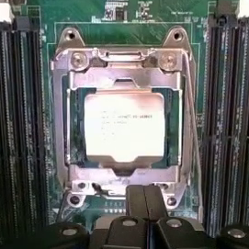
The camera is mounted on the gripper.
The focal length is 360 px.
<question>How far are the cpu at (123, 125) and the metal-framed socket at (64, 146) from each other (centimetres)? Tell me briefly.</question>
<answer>Roughly 4 cm.</answer>
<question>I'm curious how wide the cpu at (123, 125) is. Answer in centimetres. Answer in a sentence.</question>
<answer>My estimate is 4 cm.</answer>
